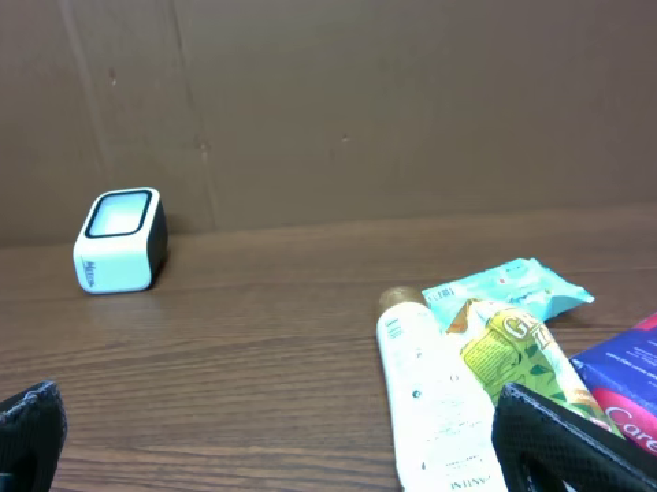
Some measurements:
Prompt: What left-right shift would put the TCP in line with the pale green packet at x=522, y=284? Round it.
Response: 22 cm to the right

Prompt: Distance the end effector must still advance to draw even with the pale green packet at x=522, y=284? Round it.
Response: approx. 27 cm

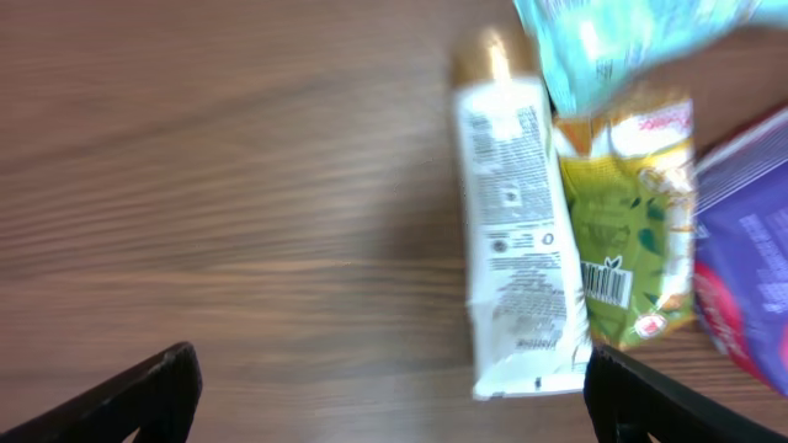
Prompt: What left-right shift would put the TCP in line with the pale green packet at x=606, y=38? Round it.
Response: 11 cm to the right

Prompt: Distance the end effector must still advance to draw even with the pale green packet at x=606, y=38? Round it.
Response: approx. 16 cm

